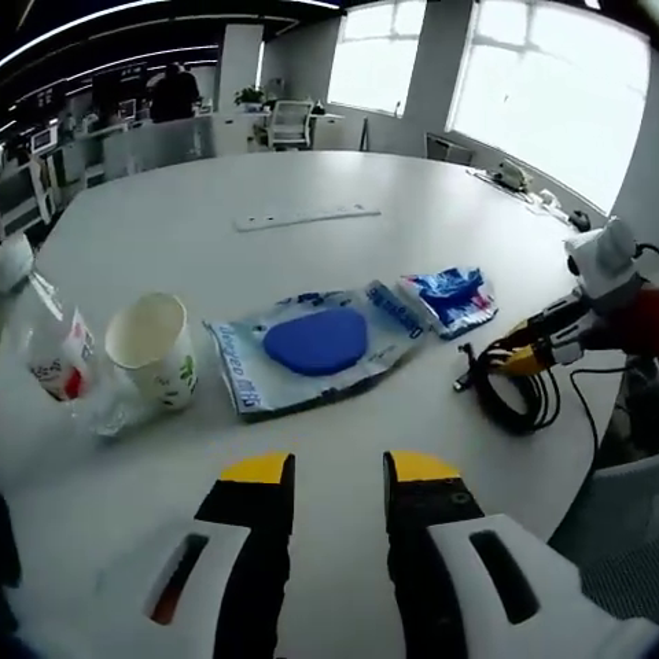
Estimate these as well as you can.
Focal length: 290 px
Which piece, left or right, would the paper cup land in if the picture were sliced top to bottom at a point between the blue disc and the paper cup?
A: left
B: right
A
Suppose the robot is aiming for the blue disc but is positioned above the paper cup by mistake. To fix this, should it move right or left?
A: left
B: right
B
